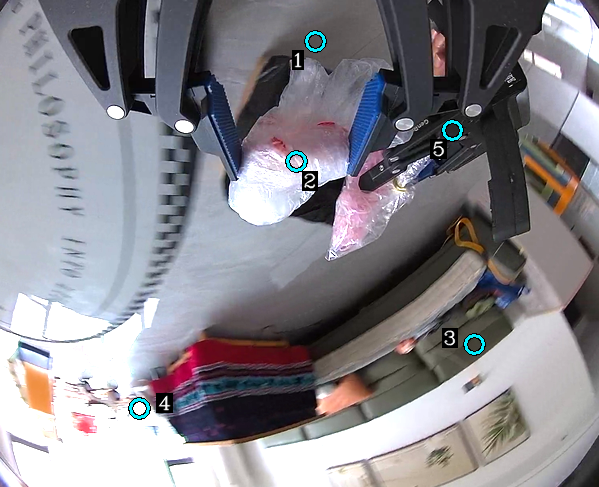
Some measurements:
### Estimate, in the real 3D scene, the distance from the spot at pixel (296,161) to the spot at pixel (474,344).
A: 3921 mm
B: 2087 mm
B

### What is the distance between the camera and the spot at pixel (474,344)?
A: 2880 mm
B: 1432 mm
B

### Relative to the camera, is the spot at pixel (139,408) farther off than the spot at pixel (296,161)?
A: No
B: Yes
B

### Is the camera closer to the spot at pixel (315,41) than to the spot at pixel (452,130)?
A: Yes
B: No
B

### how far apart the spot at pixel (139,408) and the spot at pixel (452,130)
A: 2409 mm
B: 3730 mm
A

